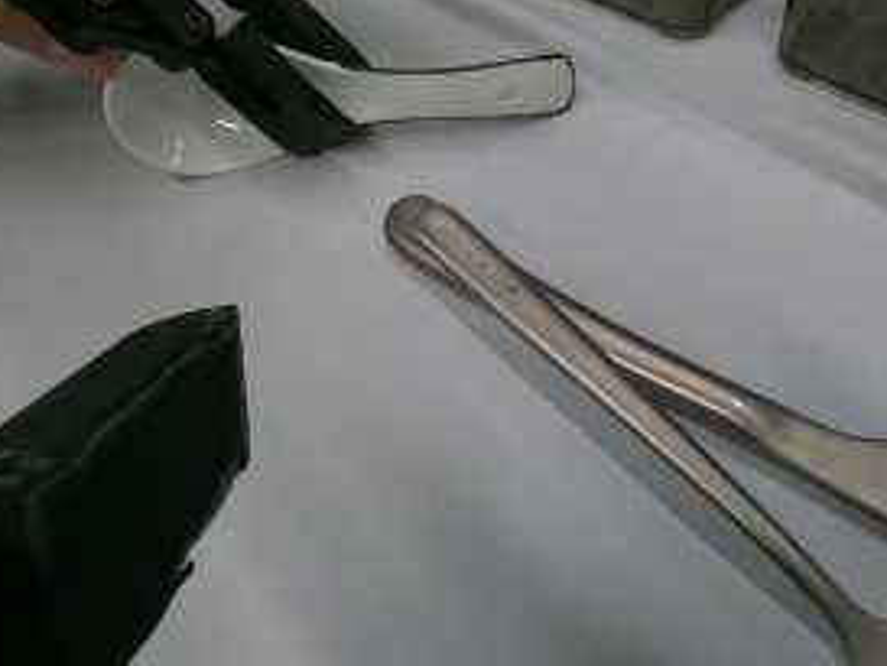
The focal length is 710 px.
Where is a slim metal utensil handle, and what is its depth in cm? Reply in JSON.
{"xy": [449, 235], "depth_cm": 18.3}
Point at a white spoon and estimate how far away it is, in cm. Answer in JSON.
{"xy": [177, 125], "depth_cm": 21.6}
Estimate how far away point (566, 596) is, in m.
0.13
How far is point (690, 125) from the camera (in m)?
0.20
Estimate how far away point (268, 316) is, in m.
0.18
